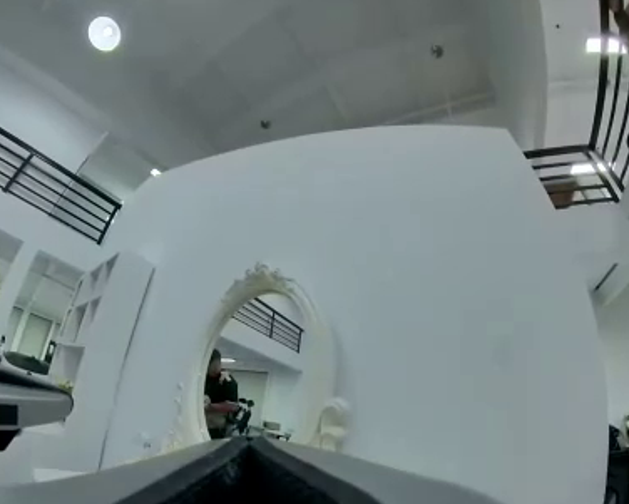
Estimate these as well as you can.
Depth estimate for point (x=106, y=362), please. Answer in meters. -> 0.976m
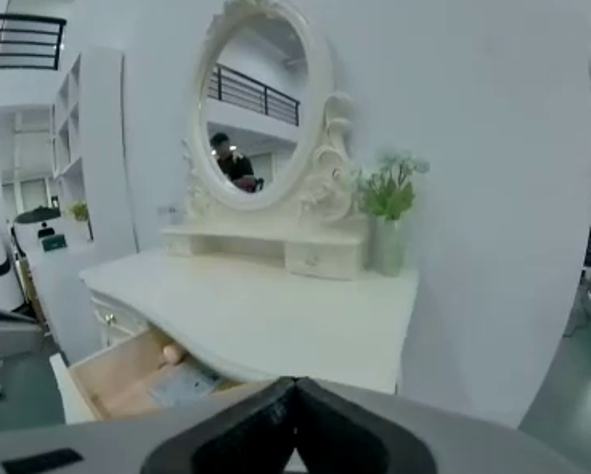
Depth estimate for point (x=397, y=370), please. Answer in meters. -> 0.236m
